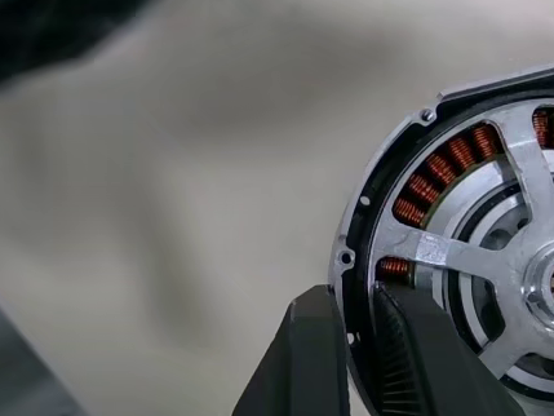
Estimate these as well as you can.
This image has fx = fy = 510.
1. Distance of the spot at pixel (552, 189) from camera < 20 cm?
Yes.
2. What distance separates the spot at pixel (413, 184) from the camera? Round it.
Around 10 cm.
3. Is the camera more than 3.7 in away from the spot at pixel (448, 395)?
No.
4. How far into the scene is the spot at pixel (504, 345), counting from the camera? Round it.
Around 9 cm.
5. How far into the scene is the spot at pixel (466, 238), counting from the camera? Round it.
Around 9 cm.
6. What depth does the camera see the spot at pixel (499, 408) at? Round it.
Around 6 cm.
